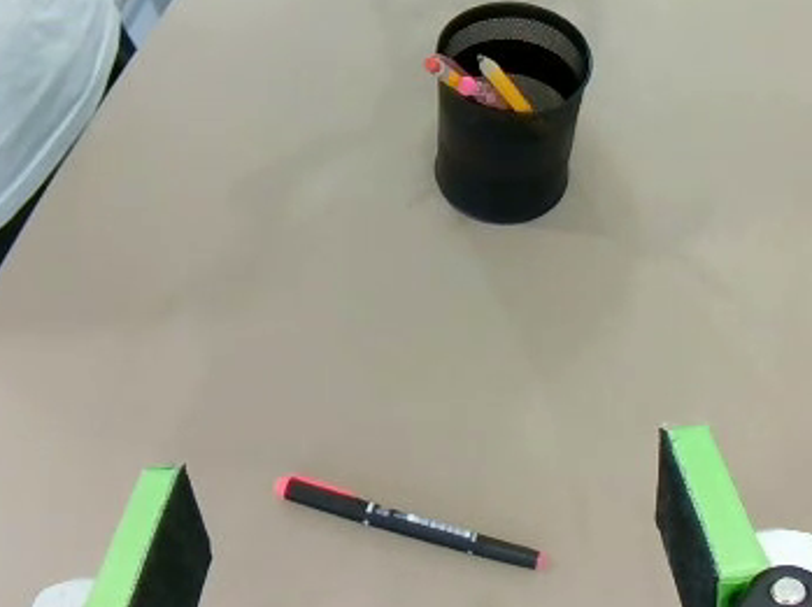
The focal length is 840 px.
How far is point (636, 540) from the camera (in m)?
0.394
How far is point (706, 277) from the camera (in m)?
0.473
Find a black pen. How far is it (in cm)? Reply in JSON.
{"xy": [310, 494], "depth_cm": 40.3}
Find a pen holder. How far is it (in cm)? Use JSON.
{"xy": [501, 159], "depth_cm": 44.8}
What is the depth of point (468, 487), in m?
0.412
